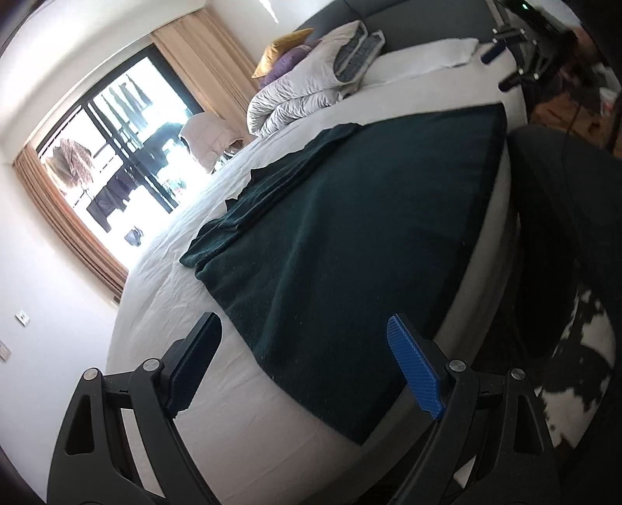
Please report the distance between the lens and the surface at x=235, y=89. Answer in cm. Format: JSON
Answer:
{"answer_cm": 238}
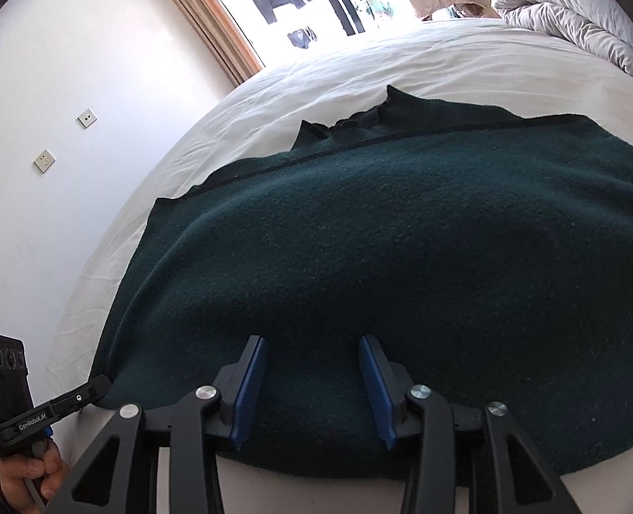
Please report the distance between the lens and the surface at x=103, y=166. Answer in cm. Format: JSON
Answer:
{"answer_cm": 104}
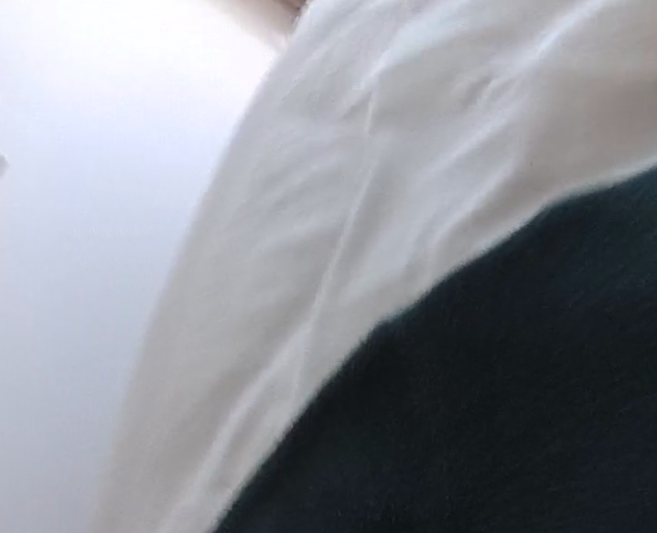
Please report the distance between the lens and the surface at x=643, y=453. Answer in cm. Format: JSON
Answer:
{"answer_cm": 11}
